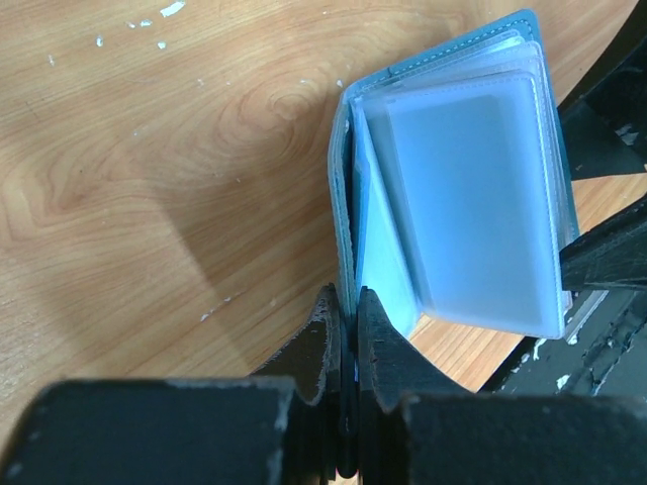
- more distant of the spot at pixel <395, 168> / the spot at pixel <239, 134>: The spot at pixel <239, 134>.
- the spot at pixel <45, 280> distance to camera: 13 centimetres.
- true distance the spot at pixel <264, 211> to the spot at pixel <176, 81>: 5 centimetres.
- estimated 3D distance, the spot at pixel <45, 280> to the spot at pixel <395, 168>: 11 centimetres.
